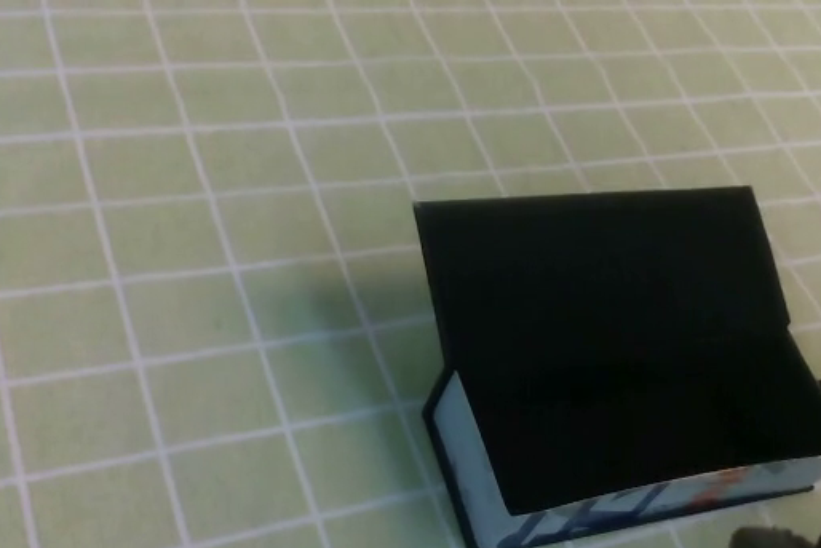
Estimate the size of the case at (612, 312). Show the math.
Real size ~ 13.5 cm
Endpoints: (588, 194), (656, 519)
Size in the image = sqrt((656 - 588)**2 + (519 - 194)**2) = 332 px
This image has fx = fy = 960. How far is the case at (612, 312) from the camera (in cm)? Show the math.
Distance from the camera = focal length * real size / size in the image = 960 * 13.5 / 332 = 39.0 cm
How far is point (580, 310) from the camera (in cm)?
37.9
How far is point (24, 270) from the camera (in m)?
0.384
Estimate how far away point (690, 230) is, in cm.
40.6
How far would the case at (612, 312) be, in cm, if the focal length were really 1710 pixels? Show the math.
Distance from the camera = focal length * real size / size in the image = 1710 * 13.5 / 332 = 69.5 cm
